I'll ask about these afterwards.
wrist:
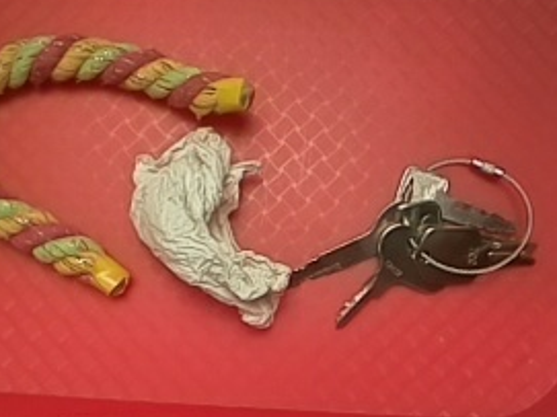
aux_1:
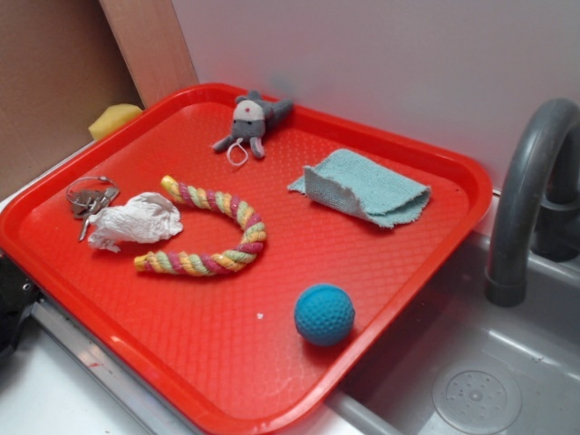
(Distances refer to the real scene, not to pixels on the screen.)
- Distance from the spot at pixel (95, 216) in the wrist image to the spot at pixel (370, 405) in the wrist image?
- 15.1 cm
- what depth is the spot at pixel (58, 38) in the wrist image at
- 31.0 cm
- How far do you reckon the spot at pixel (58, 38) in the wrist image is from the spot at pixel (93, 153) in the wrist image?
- 5.5 cm
